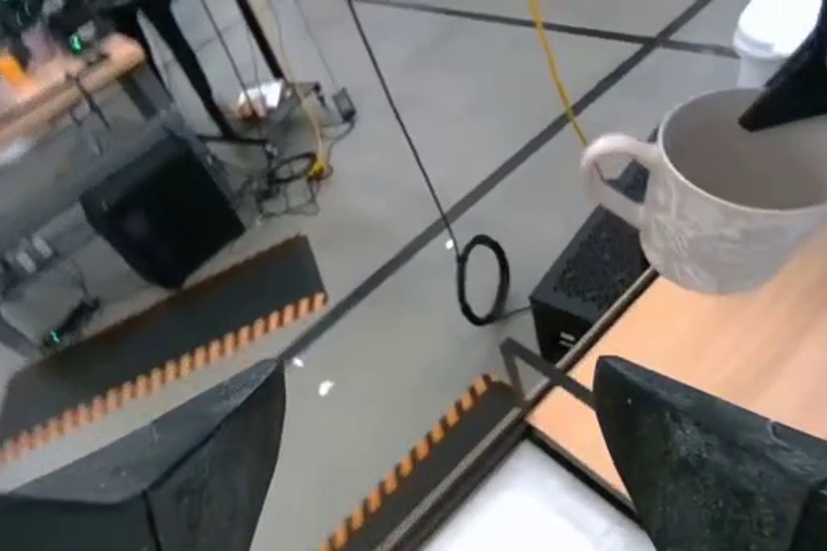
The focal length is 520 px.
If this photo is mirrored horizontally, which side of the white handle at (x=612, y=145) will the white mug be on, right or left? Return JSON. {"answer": "left"}
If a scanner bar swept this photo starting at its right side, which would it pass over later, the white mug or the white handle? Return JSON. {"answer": "the white handle"}
